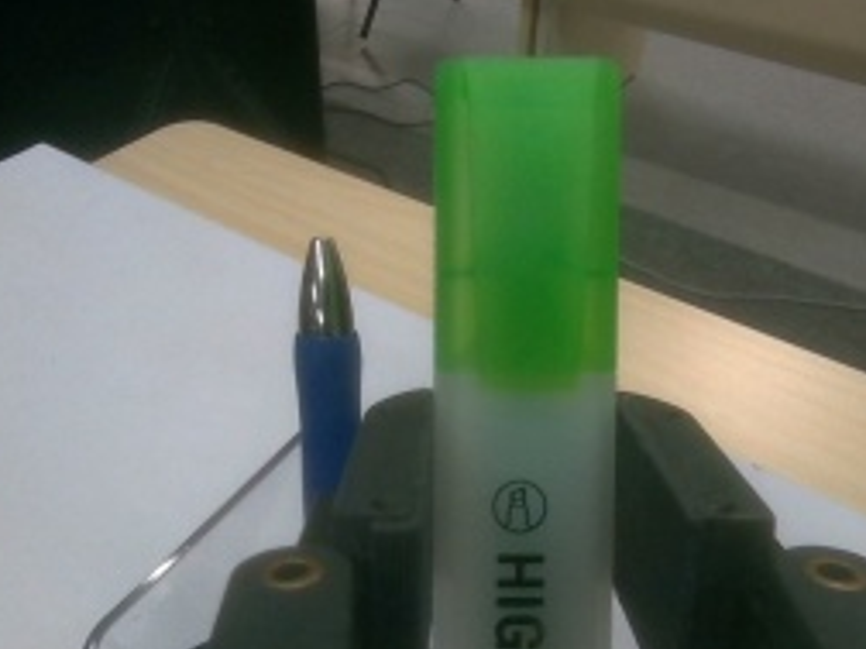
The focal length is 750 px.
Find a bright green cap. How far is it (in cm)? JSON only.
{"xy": [524, 108], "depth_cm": 7.6}
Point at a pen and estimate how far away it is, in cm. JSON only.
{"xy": [328, 341], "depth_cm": 12.8}
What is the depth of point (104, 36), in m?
1.02
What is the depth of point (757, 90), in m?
2.05
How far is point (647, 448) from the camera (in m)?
0.08
